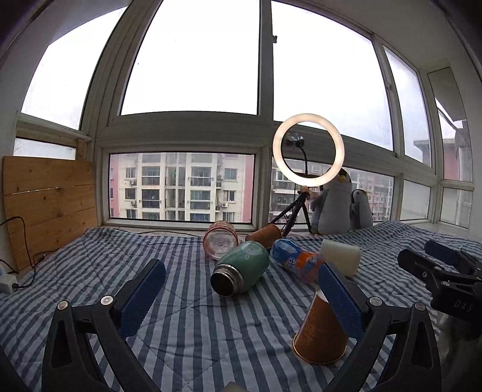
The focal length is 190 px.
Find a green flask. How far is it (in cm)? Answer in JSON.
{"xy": [240, 268], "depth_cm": 28.7}
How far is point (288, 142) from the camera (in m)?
0.65
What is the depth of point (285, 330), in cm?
20.8
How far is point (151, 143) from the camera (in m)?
0.62
